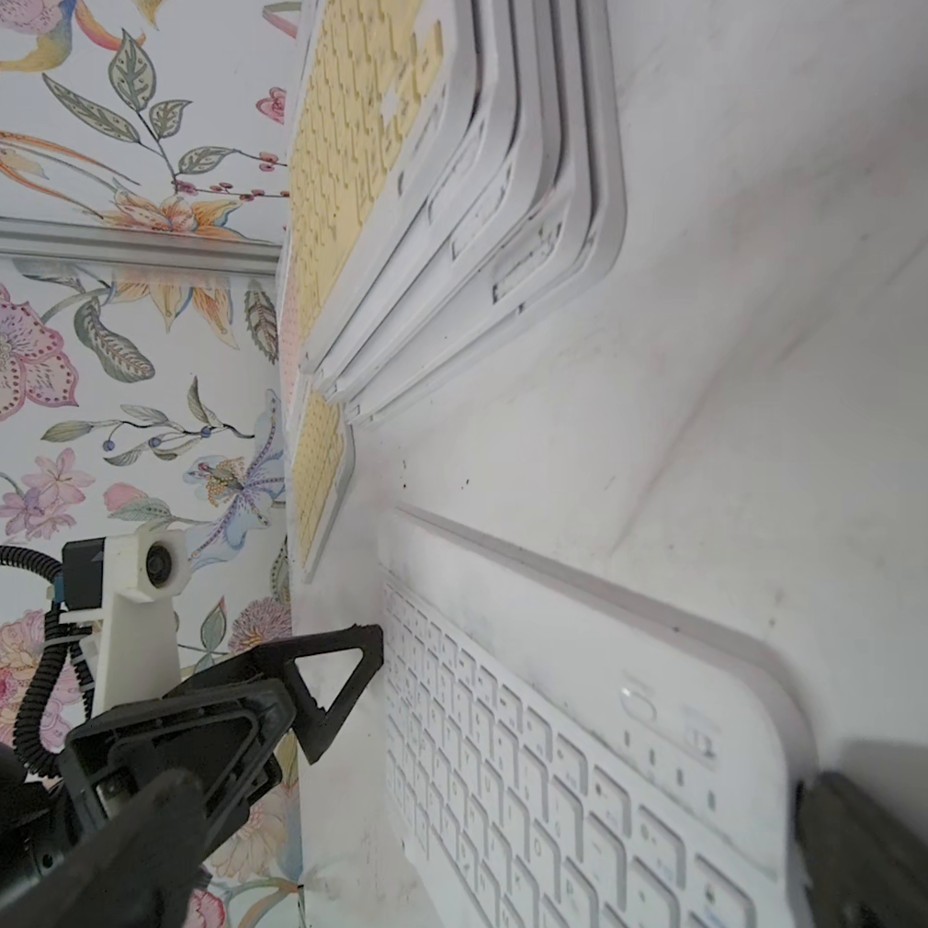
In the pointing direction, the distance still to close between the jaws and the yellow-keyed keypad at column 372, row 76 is 15 centimeters.
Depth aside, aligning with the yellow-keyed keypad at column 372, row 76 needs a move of 4 centimeters left and 10 centimeters up.
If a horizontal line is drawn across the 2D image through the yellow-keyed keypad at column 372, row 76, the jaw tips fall below it.
